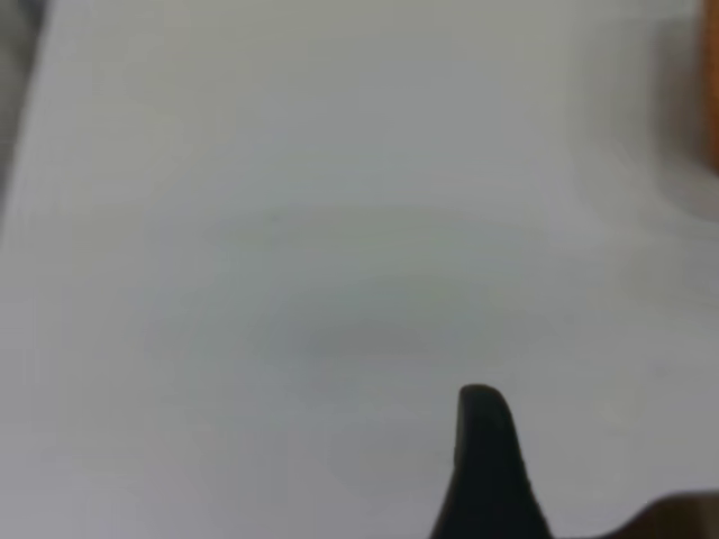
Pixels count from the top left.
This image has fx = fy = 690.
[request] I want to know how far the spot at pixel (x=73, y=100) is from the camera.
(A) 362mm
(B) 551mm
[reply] B
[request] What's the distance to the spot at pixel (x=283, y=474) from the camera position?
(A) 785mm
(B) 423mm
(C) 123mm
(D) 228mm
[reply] B
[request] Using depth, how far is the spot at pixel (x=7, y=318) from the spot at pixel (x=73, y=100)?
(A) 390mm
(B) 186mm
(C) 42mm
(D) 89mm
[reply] B
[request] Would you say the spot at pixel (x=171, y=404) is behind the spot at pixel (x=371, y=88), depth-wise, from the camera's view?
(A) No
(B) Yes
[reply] A
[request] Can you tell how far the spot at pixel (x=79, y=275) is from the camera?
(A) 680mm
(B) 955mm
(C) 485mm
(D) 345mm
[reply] C
